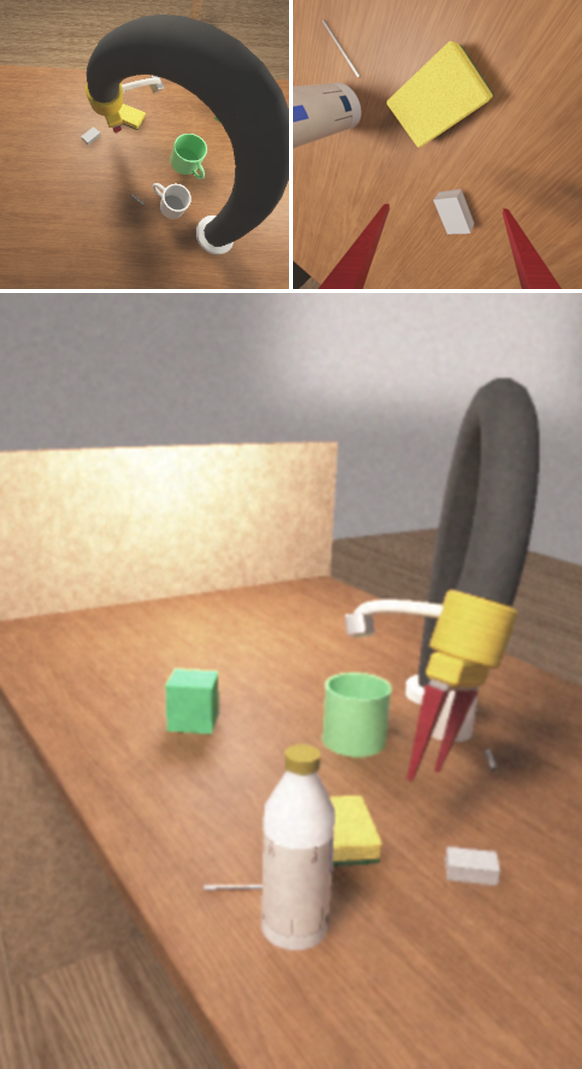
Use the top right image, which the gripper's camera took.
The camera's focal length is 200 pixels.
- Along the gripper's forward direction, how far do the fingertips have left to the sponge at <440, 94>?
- 7.3 cm
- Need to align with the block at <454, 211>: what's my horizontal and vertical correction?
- right: 0.9 cm and down: 6.7 cm
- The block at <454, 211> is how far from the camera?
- 24.5 cm
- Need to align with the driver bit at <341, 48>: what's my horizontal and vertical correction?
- left: 12.9 cm and up: 10.8 cm
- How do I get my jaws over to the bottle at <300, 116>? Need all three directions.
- left: 14.3 cm, up: 5.1 cm and forward: 6.6 cm
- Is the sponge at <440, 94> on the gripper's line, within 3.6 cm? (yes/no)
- no
